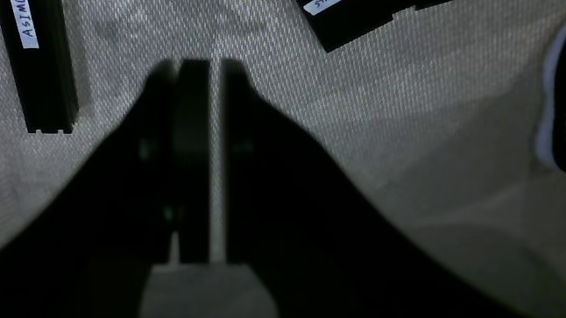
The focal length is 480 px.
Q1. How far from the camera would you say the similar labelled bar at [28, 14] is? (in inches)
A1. Approx. 18.4 in

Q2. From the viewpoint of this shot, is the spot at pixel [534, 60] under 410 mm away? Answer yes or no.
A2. No

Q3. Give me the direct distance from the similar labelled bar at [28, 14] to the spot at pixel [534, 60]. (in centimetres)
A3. Approx. 62.4 cm

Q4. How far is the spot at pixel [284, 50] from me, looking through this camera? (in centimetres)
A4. Approx. 58.4 cm

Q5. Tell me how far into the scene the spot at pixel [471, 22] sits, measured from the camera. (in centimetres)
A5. Approx. 60.8 cm

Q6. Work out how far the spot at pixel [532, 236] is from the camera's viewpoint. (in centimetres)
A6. Approx. 90.9 cm

